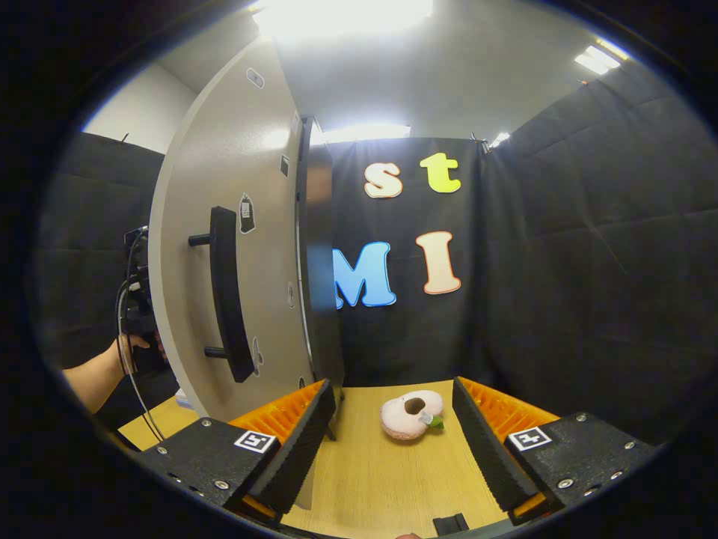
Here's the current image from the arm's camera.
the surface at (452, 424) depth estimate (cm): 48.6
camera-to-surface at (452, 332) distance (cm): 95.5
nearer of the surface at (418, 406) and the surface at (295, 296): surface at (295, 296)
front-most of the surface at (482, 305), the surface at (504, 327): surface at (504, 327)
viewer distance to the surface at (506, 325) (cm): 79.9
